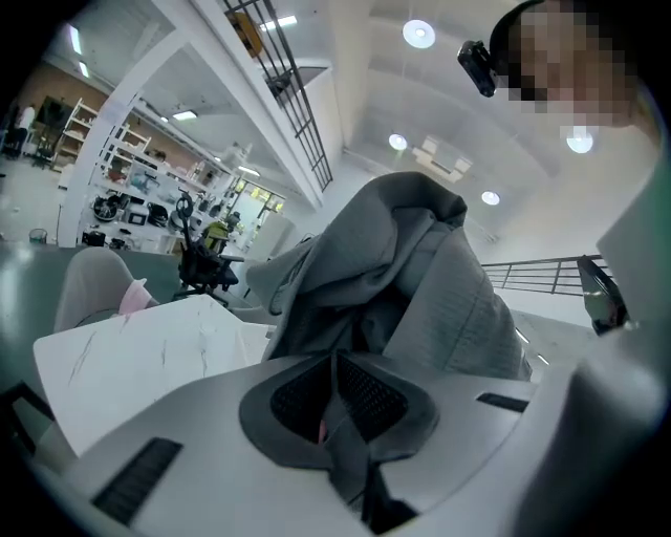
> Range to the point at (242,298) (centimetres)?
Somewhere near 224.4 cm.
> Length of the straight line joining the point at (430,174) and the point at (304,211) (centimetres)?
About 443.1 cm apart.
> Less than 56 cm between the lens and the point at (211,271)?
nope
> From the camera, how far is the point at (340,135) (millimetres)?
4198 mm from the camera.
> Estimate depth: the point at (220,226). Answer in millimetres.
1872 mm, roughly.
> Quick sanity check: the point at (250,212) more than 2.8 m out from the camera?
yep
